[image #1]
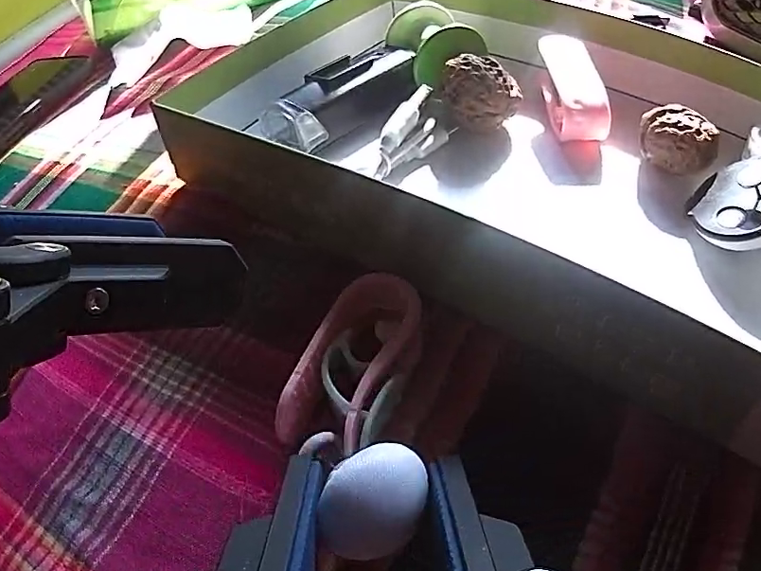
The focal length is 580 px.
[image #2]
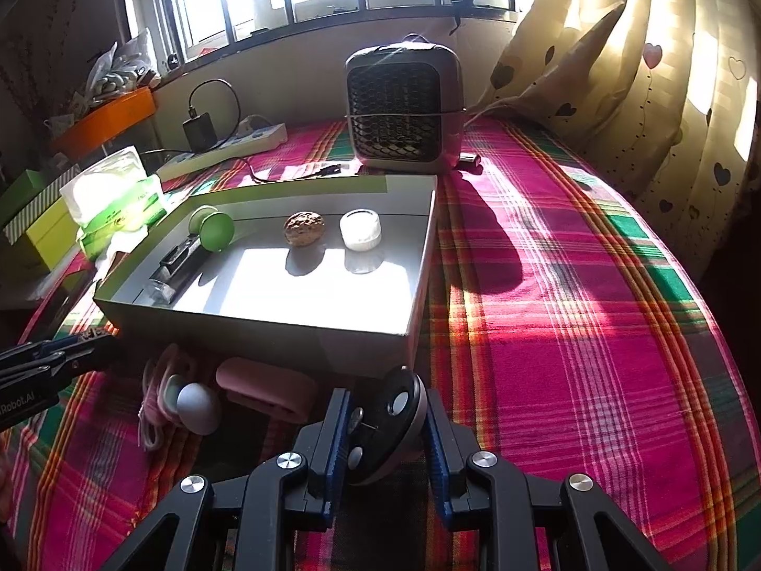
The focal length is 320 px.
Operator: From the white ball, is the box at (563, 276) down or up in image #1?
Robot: up
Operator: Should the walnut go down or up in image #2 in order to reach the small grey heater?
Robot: up
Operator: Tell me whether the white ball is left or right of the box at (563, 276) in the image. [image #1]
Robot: left
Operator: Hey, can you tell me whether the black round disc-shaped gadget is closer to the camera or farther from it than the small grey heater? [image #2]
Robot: closer
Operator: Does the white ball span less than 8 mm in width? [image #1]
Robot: no
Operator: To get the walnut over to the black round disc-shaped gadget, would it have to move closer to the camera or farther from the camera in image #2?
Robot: closer
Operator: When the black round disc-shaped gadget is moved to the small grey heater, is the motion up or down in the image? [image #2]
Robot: up
